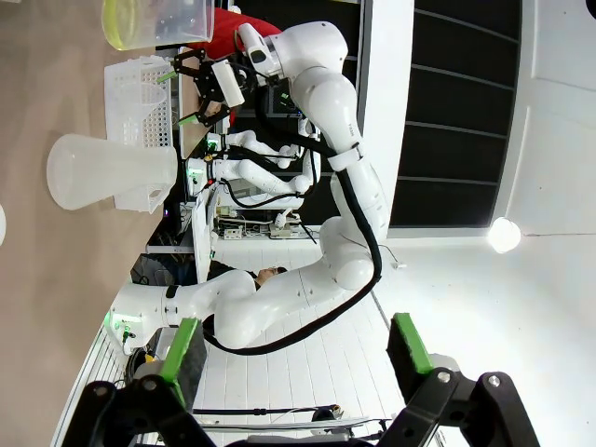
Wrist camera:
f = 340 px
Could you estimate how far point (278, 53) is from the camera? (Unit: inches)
20.6 inches, roughly.
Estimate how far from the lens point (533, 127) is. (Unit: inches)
Around 161.6 inches.
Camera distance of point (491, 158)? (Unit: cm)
Somewhere near 493.0 centimeters.
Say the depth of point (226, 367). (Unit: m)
Around 3.043 meters.
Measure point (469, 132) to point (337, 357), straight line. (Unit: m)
They're about 3.928 meters apart.
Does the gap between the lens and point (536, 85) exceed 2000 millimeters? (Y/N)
Y
